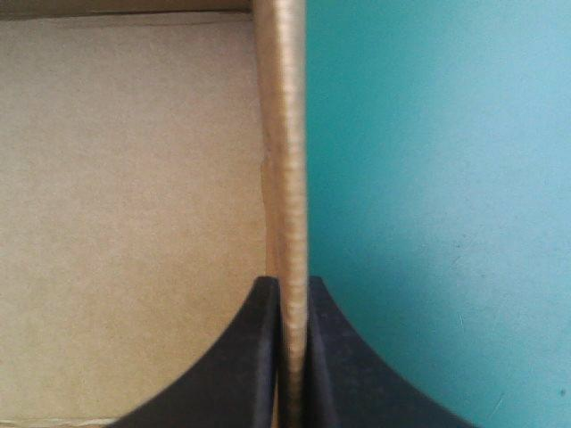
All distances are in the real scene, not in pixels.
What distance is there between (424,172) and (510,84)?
0.10 metres

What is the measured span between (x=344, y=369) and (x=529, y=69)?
0.37 m

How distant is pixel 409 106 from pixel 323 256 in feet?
0.51

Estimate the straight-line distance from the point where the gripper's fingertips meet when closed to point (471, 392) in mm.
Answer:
264

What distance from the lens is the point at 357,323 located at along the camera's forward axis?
1.196 feet

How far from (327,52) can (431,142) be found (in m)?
0.14

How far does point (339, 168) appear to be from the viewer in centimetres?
40.9

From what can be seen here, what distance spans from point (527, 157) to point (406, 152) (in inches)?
3.66

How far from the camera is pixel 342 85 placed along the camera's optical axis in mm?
430

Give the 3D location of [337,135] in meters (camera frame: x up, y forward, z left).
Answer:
(0.055, 0.419, -0.050)

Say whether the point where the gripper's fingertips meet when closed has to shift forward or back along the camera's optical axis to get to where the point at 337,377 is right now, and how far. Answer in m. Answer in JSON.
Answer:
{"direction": "back", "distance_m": 0.049}

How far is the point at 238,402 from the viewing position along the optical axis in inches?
2.55

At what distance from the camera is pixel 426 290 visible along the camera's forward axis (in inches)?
13.88

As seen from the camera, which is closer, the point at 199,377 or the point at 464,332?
the point at 199,377

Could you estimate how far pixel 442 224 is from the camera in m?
0.36

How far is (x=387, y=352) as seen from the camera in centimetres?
35.0

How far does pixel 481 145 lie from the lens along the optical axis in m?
0.37

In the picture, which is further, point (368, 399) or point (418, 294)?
point (418, 294)

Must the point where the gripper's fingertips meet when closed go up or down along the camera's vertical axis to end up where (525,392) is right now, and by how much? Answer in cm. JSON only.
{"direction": "down", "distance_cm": 10.7}

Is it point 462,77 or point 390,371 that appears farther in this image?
point 462,77

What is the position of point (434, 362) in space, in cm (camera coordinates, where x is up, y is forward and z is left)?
(-12.8, 33.6, -11.3)

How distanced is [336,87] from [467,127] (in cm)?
12.8

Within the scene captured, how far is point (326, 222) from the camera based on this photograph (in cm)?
39.9

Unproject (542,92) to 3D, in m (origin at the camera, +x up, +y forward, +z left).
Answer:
(0.082, 0.359, -0.209)

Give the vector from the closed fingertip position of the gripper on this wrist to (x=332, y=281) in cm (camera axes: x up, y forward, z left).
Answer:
(-4.4, 26.0, -4.0)
